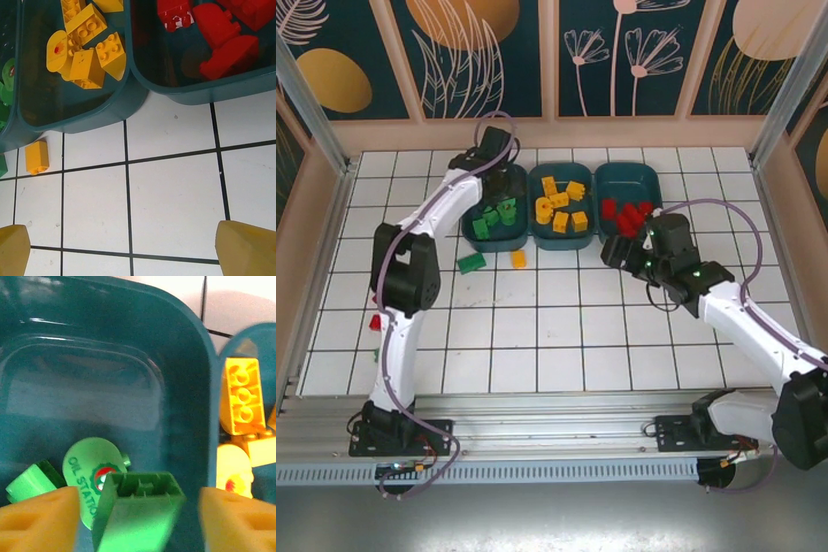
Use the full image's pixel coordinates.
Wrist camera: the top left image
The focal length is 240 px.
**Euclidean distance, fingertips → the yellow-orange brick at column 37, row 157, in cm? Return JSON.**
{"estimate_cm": 26.9}

